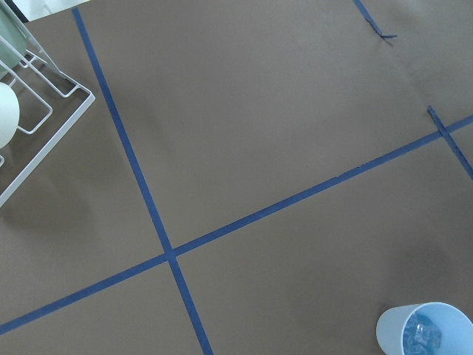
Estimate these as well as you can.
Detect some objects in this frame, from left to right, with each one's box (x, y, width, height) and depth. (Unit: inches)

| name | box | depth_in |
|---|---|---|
| light blue cup | [0, 8, 27, 70] | 14.6 |
| white dish rack | [0, 0, 95, 207] | 18.8 |
| white plate | [0, 83, 19, 65] | 13.9 |
| light blue cup | [376, 302, 97, 53] | 13.5 |

